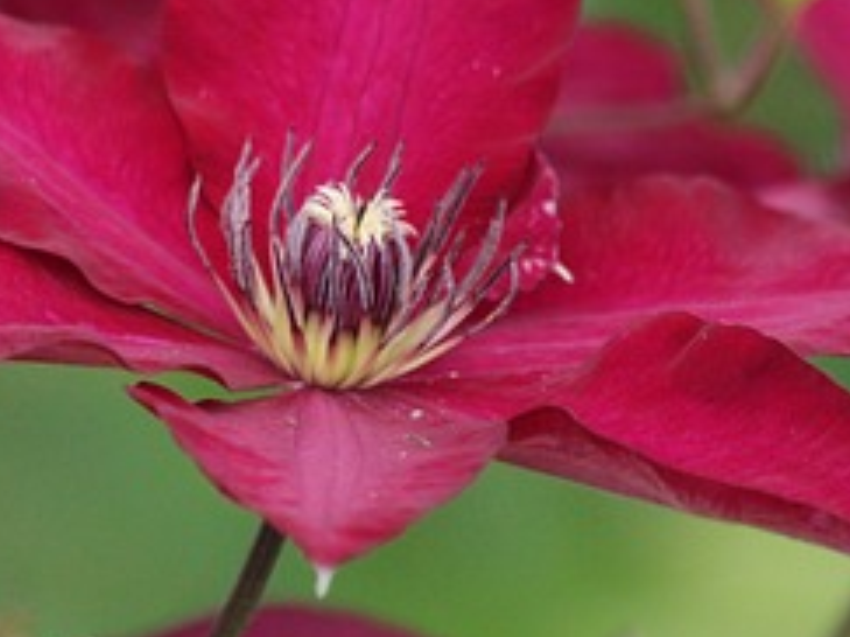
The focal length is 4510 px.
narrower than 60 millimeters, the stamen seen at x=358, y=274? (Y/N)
Y
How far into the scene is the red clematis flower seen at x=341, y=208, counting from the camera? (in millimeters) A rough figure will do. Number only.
454
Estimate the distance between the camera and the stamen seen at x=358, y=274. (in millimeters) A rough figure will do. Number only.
443
